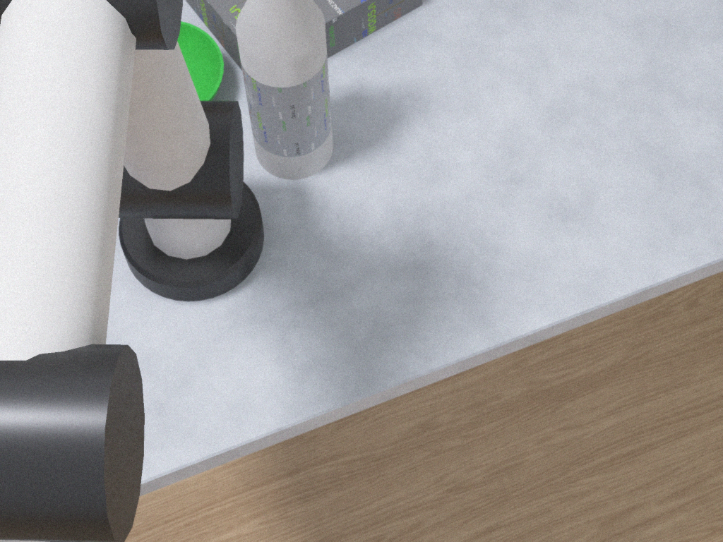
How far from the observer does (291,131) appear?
1.18 metres

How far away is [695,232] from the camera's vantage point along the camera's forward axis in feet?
4.00

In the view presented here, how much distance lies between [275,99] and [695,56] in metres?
0.45

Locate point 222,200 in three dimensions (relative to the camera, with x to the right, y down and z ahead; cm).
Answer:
(-11.3, -5.7, 106.7)

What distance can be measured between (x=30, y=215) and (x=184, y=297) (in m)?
0.52

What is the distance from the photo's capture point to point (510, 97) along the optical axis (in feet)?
4.25

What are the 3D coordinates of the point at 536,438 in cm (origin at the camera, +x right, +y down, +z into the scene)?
(26.7, 25.6, 199.6)

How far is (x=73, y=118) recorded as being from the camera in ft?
2.28

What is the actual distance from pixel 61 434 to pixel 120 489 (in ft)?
0.17

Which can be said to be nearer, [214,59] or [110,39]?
[110,39]

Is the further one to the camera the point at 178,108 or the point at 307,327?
the point at 307,327

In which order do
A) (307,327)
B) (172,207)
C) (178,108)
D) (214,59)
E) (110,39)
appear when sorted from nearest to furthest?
(110,39) → (178,108) → (172,207) → (307,327) → (214,59)

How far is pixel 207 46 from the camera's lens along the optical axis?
1.29m

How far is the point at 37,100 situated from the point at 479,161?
0.64m

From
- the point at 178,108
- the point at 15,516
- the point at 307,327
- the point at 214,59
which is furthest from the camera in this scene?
the point at 214,59

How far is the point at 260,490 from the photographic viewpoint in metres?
1.97

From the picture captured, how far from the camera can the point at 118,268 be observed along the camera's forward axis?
47.76 inches

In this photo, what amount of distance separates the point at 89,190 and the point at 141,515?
4.395 feet

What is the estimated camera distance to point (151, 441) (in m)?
1.13

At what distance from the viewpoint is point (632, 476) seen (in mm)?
1965

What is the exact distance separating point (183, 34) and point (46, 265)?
2.239 ft

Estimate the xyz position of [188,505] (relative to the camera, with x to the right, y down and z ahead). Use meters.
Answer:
(-0.260, 0.352, 1.956)
